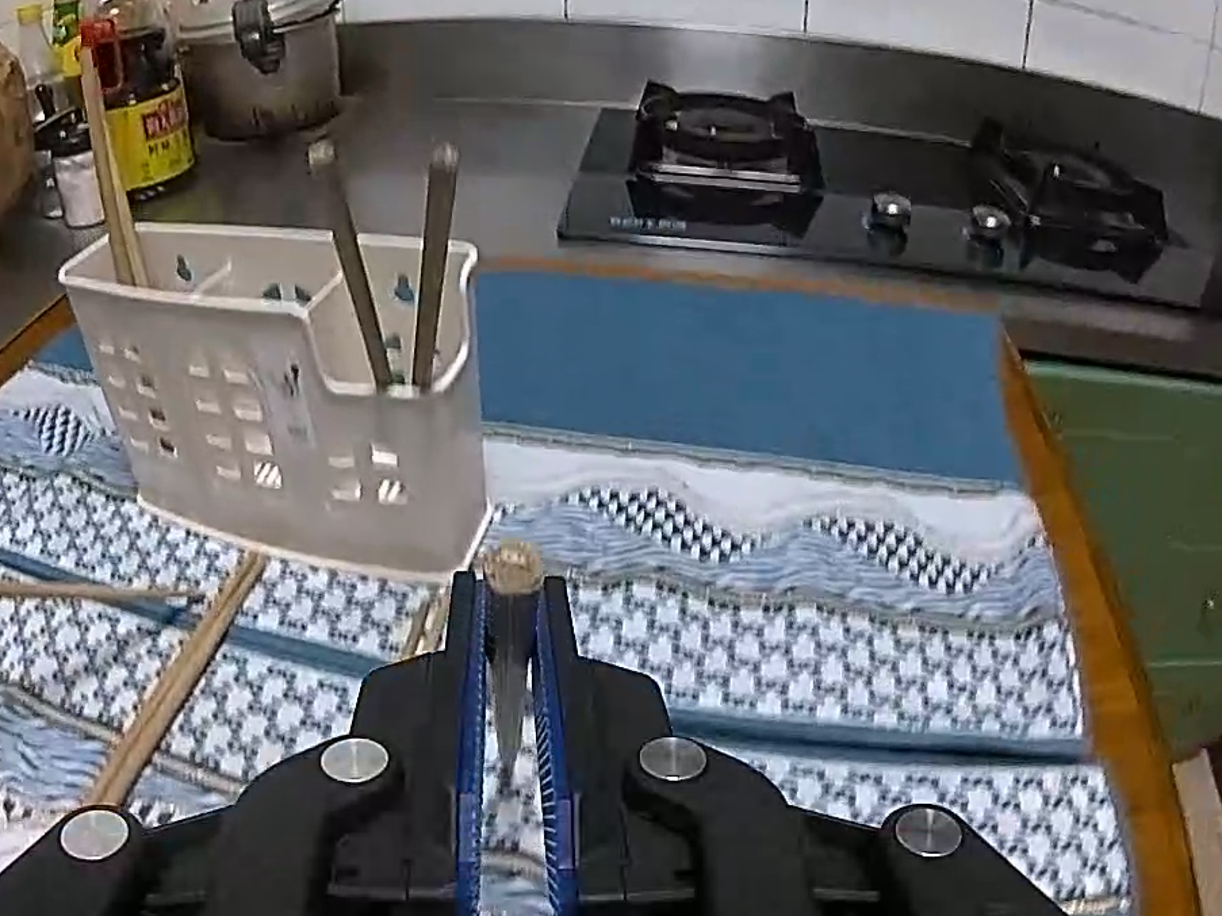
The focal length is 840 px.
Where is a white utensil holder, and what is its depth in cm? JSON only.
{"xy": [284, 406], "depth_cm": 33.8}
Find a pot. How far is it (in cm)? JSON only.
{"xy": [271, 54], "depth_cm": 89.2}
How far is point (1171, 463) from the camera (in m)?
0.635
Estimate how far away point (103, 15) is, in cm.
78.1
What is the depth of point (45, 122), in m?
0.773
